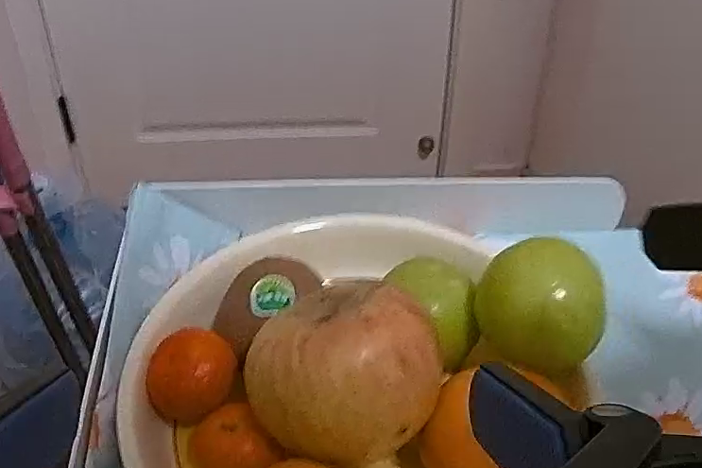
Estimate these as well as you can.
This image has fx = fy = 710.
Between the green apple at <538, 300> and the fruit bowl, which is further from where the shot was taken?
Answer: fruit bowl
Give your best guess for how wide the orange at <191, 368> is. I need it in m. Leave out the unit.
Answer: 0.041
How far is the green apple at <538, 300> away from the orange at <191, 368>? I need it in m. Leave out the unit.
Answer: 0.140
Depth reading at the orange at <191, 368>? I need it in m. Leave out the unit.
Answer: 0.279
